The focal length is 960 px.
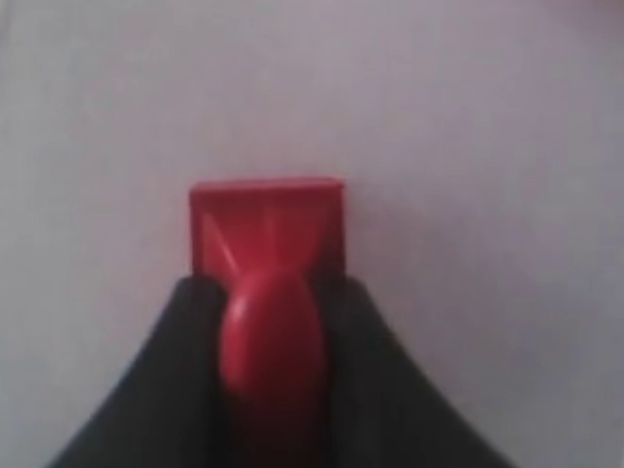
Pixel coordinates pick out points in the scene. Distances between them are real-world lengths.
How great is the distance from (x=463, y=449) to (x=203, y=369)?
27mm

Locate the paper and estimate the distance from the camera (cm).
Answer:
(451, 136), 16.6 cm

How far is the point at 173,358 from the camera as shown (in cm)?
9.7

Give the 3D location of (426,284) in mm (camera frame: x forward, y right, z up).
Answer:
(169, 20, -9)

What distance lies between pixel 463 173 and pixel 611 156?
0.94 inches

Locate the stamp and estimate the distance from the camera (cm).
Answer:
(267, 270), 10.4 cm

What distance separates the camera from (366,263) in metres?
0.172

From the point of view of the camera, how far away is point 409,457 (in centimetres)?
8.1

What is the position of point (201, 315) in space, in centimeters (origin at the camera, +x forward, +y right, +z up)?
(10.6, -1.2, -0.9)

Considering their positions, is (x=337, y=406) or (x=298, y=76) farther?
(x=298, y=76)

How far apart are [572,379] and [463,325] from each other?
0.019m

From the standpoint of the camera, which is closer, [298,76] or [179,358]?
[179,358]

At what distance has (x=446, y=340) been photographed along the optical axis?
0.169m

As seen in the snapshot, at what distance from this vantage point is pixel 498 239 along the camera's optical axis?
16.5 cm

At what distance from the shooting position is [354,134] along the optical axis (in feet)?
0.563

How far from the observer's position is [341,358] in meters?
0.099

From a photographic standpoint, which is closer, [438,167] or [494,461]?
[494,461]

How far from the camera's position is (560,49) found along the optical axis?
0.159m

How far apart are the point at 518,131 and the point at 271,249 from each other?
0.216 feet
